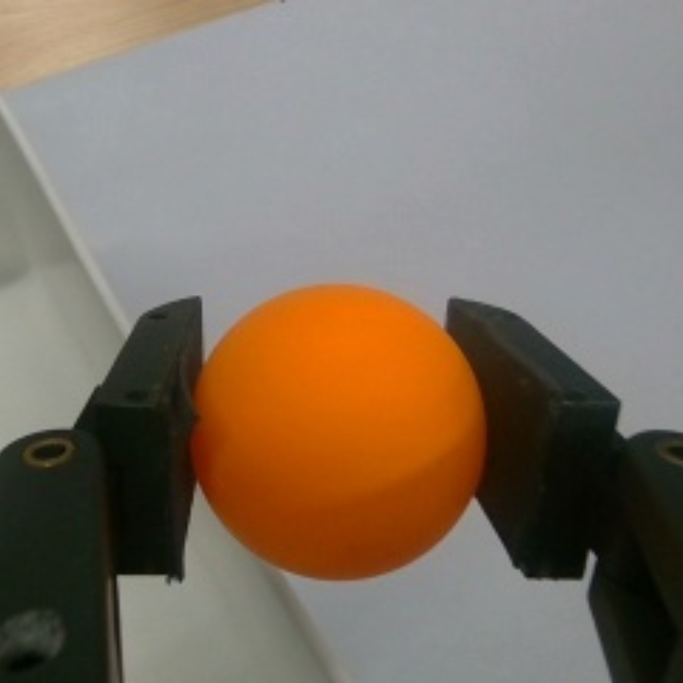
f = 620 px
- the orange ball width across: 4cm
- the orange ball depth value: 8cm
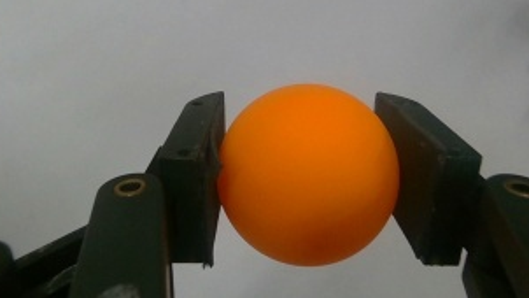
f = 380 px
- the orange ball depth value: 8cm
